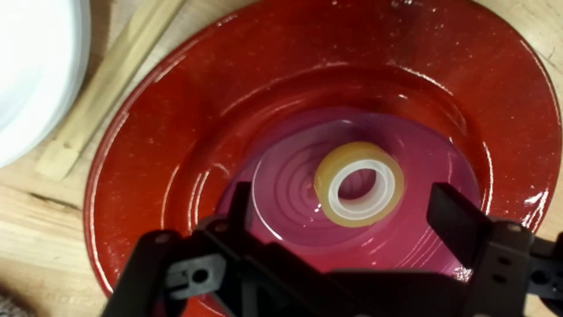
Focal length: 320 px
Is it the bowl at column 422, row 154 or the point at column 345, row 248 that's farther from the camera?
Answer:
The point at column 345, row 248 is the more distant one.
